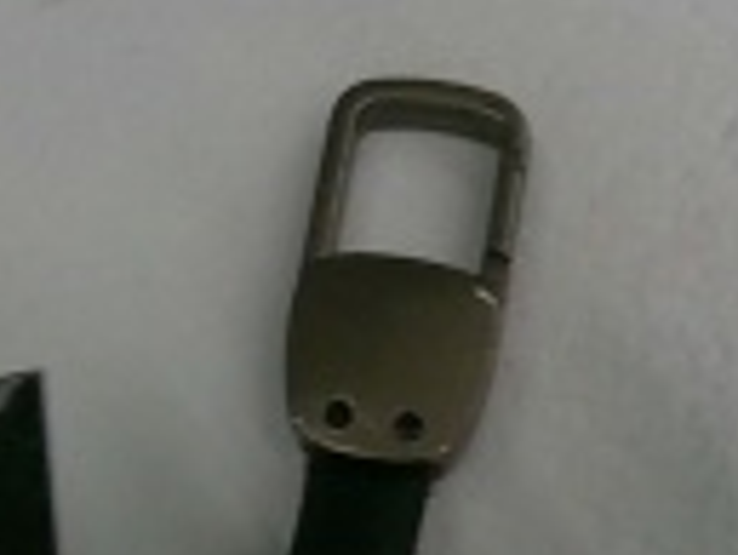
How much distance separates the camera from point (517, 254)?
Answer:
13.1 cm.
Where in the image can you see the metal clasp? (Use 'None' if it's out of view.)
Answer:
(414, 248)
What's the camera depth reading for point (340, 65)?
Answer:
13.9 cm.
